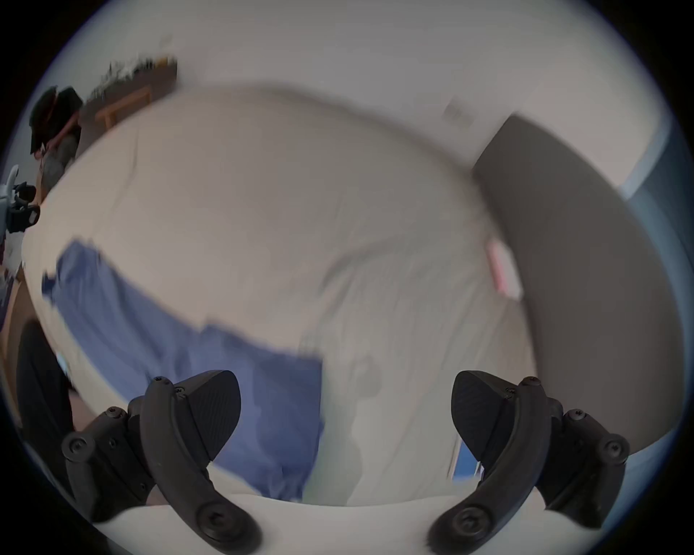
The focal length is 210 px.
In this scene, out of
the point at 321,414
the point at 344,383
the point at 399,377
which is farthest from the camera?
the point at 399,377

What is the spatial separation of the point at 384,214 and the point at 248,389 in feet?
1.605

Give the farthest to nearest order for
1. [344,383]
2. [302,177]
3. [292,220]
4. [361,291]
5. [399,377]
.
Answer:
1. [302,177]
2. [292,220]
3. [361,291]
4. [399,377]
5. [344,383]

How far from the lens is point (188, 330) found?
24.1cm

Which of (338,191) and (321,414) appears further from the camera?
(338,191)

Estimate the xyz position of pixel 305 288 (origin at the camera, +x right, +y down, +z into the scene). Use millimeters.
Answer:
(-70, 18, 342)

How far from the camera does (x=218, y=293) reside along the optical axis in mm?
285

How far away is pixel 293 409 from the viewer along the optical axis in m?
0.238

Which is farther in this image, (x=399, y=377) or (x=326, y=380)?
(x=399, y=377)

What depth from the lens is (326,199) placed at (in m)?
0.471

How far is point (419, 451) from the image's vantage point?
0.253m

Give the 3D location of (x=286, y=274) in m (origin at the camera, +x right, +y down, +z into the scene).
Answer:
(-0.105, -0.006, 0.343)

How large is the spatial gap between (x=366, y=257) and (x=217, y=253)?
0.952 feet

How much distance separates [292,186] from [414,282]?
363 mm

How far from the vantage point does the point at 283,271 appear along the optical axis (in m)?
0.344

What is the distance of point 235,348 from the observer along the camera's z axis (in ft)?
0.835

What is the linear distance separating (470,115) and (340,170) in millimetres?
966

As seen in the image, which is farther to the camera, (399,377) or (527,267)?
(527,267)

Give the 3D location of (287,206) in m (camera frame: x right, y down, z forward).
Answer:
(-0.131, -0.156, 0.420)

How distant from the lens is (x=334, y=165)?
56.6 cm

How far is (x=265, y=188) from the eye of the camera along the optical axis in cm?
42.6

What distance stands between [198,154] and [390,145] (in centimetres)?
81.4

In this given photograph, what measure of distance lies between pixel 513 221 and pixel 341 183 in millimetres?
690
